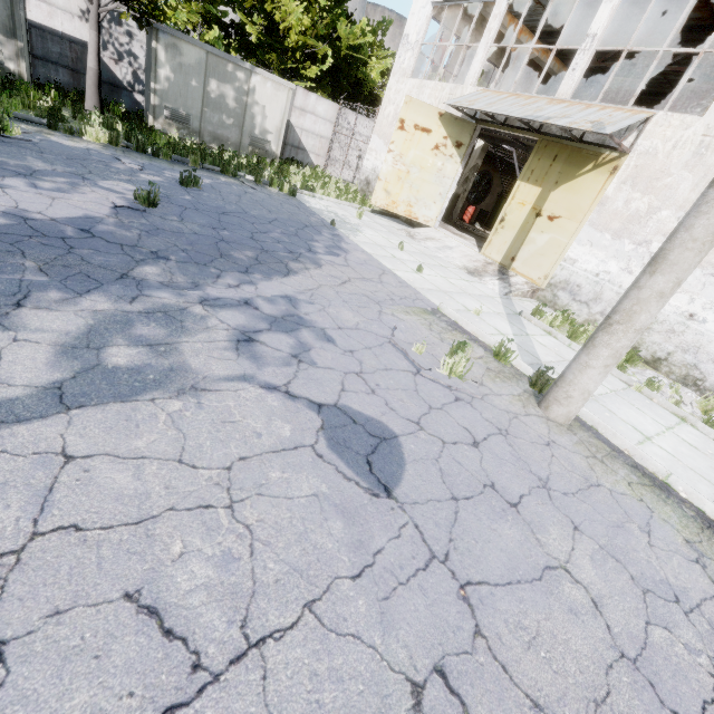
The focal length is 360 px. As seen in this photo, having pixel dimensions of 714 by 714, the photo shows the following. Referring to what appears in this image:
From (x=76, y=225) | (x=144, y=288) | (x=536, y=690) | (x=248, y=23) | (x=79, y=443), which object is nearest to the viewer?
(x=536, y=690)

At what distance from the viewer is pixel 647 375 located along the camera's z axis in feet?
28.0

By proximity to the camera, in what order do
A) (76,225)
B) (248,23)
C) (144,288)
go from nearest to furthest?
(144,288)
(76,225)
(248,23)

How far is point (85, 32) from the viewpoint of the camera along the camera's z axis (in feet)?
47.3

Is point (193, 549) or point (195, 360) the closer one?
point (193, 549)

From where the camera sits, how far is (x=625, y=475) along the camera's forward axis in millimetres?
4430

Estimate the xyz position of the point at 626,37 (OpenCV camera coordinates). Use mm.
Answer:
(12087, -14339, 16016)

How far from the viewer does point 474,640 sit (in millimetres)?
2221

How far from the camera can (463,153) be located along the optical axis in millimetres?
13664

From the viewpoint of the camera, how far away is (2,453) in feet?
7.29

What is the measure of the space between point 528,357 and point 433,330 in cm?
204

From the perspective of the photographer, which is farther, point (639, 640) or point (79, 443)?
point (639, 640)

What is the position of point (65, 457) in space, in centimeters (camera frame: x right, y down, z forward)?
(-190, 66, 232)

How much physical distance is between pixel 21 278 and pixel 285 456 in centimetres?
344

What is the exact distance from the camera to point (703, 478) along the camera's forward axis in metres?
5.08

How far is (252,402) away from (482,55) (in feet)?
52.3

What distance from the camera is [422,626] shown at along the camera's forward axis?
2189mm

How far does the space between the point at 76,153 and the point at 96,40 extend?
23.3ft

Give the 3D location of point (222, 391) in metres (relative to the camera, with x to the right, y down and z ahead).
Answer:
(-1.25, 0.32, 3.32)

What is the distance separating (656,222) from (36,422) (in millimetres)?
12505

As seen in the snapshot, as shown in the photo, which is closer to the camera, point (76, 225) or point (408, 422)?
point (408, 422)

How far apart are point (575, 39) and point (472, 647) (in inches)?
962

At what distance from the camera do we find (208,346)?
3.82 m
